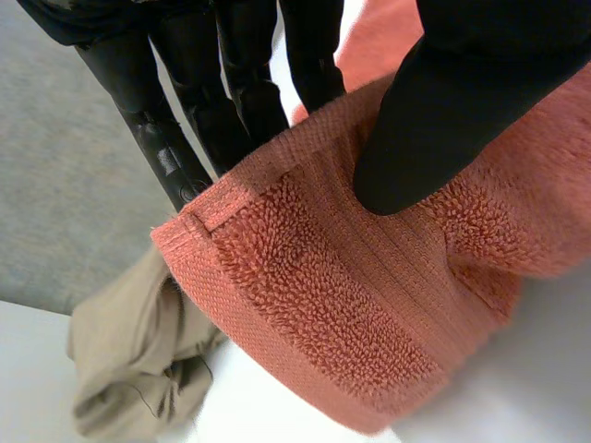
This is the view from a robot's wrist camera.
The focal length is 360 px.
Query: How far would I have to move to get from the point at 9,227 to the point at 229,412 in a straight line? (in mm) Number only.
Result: 493
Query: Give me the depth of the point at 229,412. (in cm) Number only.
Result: 33.3
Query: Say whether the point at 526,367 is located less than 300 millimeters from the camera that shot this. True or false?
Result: True
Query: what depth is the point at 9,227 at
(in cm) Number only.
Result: 57.3
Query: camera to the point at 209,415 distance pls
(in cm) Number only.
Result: 35.7
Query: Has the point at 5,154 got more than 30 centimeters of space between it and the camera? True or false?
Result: True
